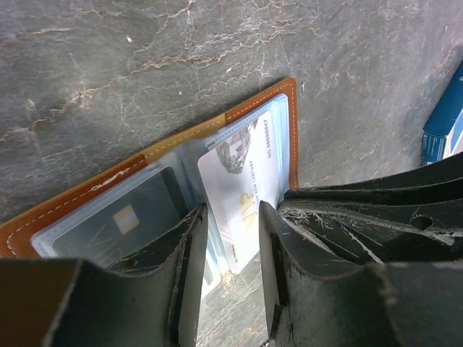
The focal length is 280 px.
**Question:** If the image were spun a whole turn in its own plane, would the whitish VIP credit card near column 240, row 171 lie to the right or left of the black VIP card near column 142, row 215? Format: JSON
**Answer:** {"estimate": "right"}

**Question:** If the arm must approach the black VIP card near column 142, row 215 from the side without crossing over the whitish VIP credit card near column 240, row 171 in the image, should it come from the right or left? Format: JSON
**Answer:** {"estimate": "left"}

